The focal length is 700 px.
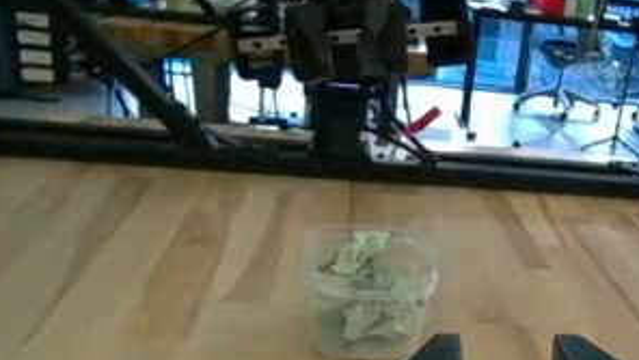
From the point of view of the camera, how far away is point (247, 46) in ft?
1.884

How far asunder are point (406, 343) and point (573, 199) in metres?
0.393

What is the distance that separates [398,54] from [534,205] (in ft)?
0.828

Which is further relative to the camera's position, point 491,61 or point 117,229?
point 491,61

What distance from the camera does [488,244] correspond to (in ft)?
1.966

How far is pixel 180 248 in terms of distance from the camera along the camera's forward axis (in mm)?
563

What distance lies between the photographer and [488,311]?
1.583 feet

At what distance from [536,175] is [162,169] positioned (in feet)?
1.272

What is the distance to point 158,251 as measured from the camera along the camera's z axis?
0.561 meters

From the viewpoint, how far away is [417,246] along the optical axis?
0.446 m

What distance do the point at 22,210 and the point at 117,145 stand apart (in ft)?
0.480

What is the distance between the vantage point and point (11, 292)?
48.9 cm

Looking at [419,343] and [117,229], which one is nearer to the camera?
[419,343]

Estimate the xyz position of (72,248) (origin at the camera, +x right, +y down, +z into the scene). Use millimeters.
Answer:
(-177, 52, 556)

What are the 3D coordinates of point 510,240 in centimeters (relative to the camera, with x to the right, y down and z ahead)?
(17.0, 5.3, 61.2)

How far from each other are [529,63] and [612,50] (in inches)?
19.16

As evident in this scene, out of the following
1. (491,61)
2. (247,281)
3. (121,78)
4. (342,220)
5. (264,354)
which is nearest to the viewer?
(264,354)

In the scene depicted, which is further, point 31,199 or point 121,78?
point 121,78

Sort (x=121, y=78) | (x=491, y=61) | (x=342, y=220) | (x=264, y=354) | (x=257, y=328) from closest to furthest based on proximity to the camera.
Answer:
(x=264, y=354) < (x=257, y=328) < (x=342, y=220) < (x=121, y=78) < (x=491, y=61)

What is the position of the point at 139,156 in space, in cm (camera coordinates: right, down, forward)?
(-17.4, -2.1, 75.3)

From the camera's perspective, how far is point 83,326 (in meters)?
0.448

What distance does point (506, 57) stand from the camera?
4167 millimetres

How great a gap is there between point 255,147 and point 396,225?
0.197 meters
